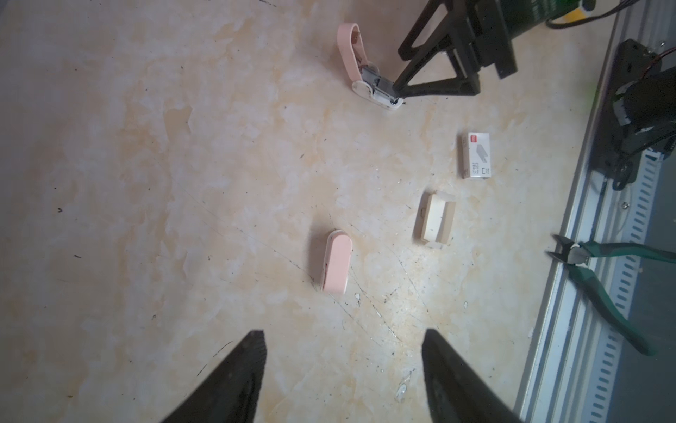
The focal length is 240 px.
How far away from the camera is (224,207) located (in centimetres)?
26.9

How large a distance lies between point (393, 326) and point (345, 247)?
0.12 metres

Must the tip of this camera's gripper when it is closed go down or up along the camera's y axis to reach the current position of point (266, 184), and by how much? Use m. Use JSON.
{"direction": "up", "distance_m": 0.077}

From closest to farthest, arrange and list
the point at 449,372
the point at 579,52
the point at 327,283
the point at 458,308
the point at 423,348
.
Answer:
1. the point at 449,372
2. the point at 423,348
3. the point at 327,283
4. the point at 458,308
5. the point at 579,52

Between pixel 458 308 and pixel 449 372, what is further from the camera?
pixel 458 308

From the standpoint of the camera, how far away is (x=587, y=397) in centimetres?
32.4

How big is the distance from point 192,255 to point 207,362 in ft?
0.36

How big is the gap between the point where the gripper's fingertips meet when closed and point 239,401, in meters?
0.04

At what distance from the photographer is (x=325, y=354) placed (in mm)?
278

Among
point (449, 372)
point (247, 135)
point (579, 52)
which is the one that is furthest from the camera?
point (579, 52)

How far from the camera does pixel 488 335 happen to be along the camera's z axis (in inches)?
12.21

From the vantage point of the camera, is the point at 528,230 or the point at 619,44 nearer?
the point at 528,230

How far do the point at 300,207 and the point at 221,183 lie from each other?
92 mm

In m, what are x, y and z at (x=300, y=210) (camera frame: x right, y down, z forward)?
(-0.050, 0.002, 0.282)

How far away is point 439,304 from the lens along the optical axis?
0.30 m

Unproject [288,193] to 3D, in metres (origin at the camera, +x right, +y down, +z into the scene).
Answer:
(-0.065, -0.017, 0.281)

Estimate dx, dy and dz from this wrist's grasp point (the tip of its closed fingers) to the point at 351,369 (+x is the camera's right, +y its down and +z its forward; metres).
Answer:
(0.010, 0.126, 0.187)

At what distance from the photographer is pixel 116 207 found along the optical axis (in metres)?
0.25

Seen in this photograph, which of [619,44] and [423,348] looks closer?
[423,348]

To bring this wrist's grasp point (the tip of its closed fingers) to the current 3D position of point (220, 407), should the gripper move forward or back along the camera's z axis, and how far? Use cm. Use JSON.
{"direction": "back", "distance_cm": 3.1}

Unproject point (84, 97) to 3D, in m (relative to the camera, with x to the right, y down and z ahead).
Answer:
(-0.277, -0.111, 0.254)

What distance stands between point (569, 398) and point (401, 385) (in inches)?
9.42

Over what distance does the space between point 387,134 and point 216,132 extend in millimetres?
204

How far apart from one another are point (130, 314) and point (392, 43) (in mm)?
424

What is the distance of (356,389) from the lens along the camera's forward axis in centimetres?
28.1

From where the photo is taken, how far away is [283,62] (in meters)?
0.29

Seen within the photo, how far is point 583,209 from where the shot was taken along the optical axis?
0.34 m
